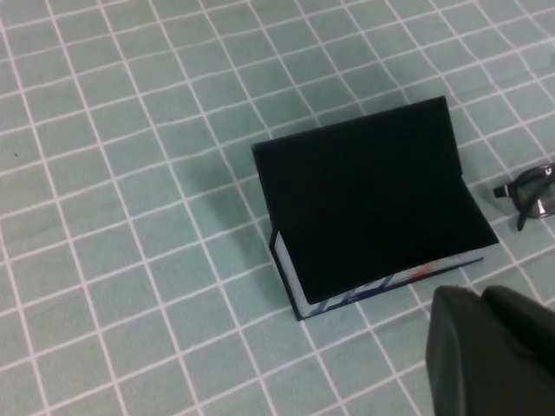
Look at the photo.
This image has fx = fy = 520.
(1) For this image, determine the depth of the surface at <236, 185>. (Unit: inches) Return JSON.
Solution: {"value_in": 18.2}
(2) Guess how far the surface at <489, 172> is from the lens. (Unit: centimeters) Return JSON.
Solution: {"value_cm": 48.6}
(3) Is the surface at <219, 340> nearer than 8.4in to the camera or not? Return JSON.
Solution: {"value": false}
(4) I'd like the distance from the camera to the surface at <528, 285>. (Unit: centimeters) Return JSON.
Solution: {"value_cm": 43.7}
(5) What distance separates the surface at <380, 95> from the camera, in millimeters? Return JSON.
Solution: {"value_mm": 519}
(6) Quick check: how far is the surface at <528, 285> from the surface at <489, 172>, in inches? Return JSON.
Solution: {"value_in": 4.4}
